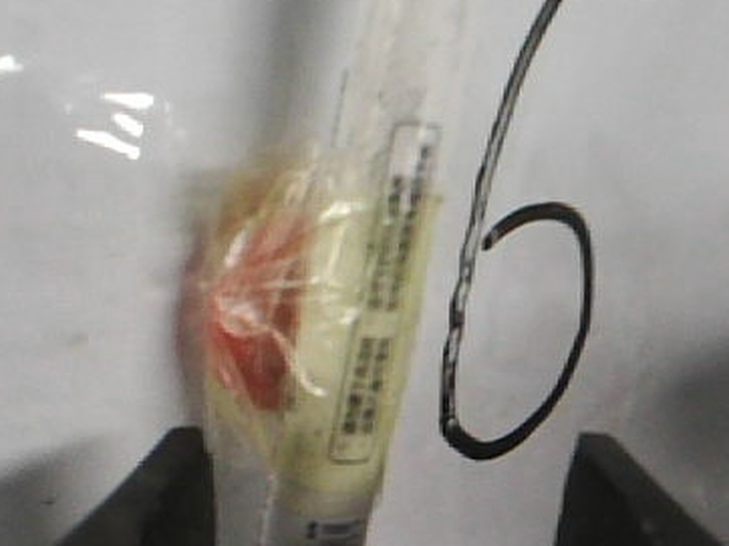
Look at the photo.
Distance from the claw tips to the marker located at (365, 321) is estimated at 2 centimetres.
